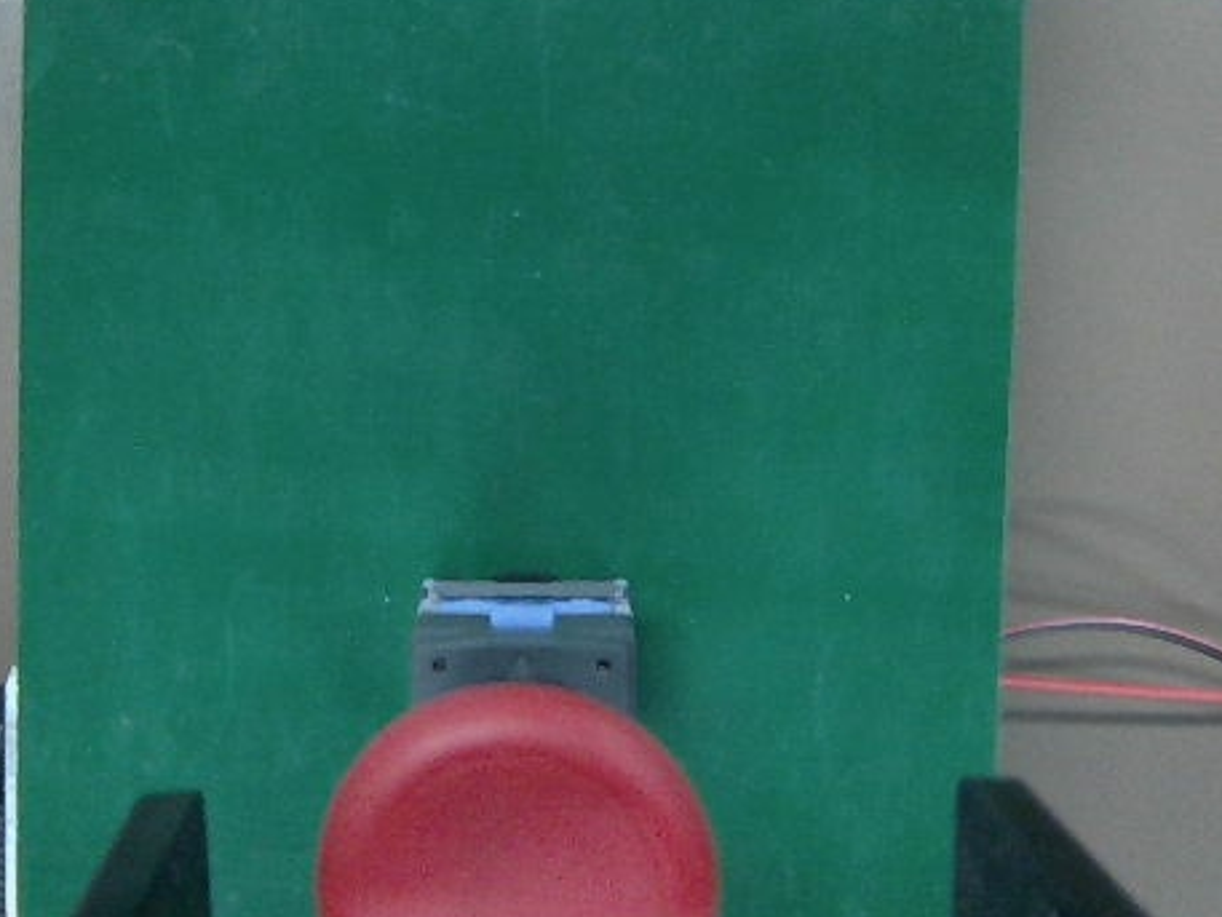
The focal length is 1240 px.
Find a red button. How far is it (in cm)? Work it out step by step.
Pixel: (520, 859)
Edge pixels: (322, 846), (712, 846)
Size in pixels = 712 - 322 = 390 px
Actual size ≈ 5.0 cm
Depth = focal length × actual size / size in pixels = 1240 × 5.0 / 390 = 15.9 cm
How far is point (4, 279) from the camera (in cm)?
26.4
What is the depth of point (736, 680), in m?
0.184
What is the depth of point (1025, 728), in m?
0.255
